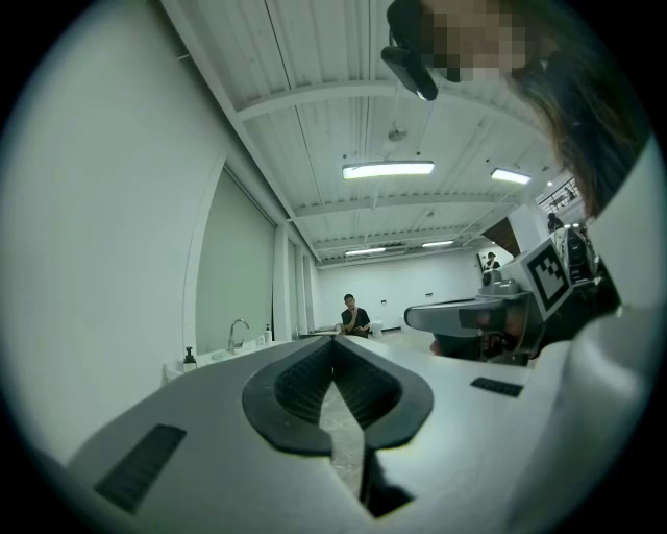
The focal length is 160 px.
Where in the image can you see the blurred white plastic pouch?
I can't see the blurred white plastic pouch here.
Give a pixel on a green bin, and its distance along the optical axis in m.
I don't see a green bin.
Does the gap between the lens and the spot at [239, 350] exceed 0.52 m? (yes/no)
Yes
